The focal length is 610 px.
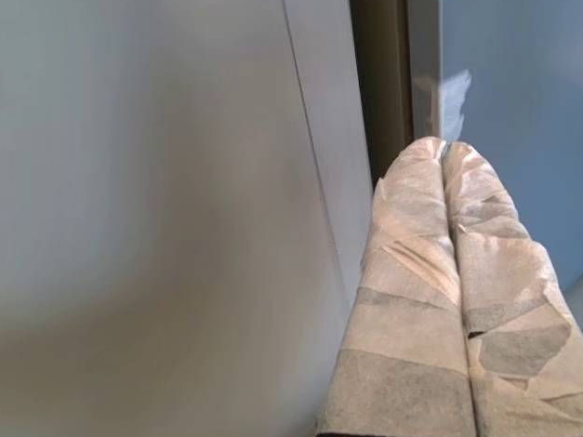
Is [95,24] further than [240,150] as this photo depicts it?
No

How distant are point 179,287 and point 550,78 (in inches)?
18.67

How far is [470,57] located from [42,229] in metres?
0.404

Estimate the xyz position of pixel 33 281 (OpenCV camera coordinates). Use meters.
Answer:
(-0.209, 0.050, 0.543)

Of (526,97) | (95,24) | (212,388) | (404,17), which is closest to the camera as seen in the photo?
(95,24)

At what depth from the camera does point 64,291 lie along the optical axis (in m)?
0.567

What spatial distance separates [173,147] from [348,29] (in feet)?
0.649

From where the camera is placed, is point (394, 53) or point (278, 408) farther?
point (278, 408)

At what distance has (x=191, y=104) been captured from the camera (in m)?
0.527

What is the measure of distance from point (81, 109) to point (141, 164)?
2.88 inches

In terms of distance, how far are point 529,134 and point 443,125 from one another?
7.00 inches

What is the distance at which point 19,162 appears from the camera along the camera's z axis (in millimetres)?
475

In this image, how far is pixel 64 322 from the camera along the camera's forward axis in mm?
587

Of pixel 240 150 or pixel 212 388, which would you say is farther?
pixel 212 388

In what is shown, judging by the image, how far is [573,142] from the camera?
0.801m

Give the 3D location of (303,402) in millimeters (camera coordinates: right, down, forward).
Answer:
(19, 274, 940)

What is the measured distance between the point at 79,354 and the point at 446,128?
0.417 m

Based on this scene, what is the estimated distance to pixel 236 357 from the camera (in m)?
0.771

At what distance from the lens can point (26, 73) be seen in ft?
1.444

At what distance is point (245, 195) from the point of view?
0.626 m

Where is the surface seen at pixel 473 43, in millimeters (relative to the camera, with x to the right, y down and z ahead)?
(172, -168, 562)

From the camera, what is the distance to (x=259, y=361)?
80.7 cm

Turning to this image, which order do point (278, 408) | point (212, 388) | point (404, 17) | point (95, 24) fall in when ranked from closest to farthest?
point (95, 24) → point (404, 17) → point (212, 388) → point (278, 408)
